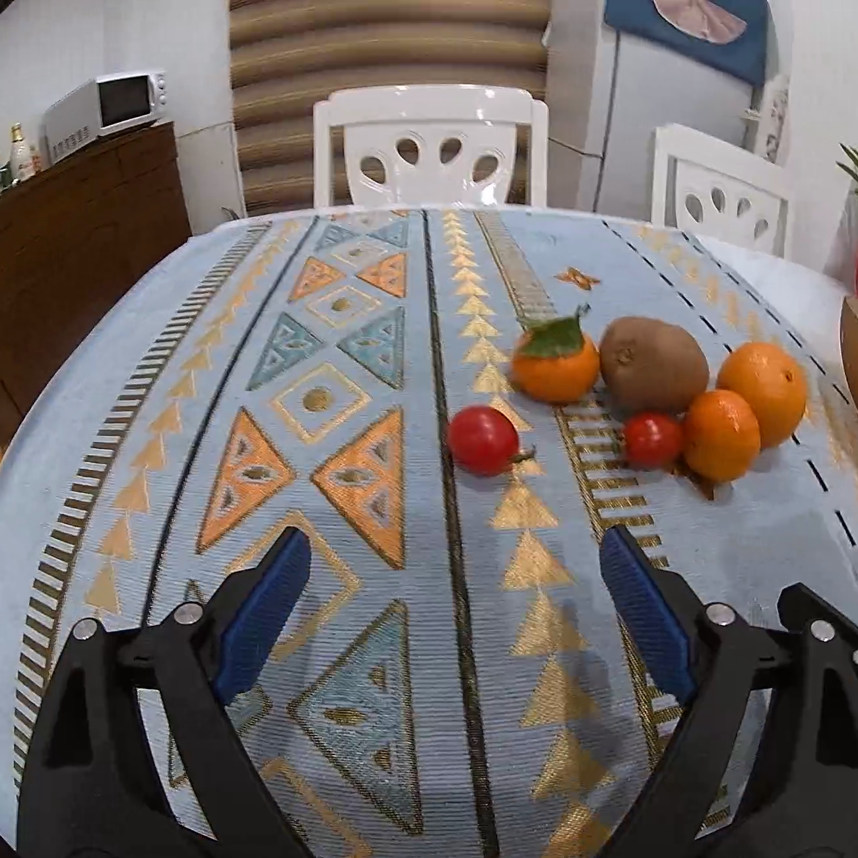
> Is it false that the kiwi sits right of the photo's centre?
no
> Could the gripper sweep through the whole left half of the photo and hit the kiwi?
no
